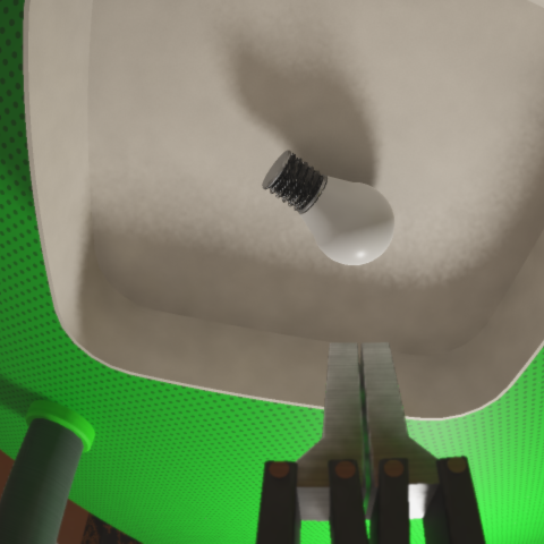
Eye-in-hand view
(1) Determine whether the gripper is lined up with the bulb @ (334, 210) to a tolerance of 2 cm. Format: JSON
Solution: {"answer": true}
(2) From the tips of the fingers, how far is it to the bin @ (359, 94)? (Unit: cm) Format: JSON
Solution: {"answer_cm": 15.7}
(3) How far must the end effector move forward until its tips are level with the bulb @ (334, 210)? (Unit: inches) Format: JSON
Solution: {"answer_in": 4.4}
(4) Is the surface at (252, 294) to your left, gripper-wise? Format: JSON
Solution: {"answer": true}
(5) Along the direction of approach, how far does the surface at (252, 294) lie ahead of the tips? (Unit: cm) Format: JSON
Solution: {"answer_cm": 15.3}
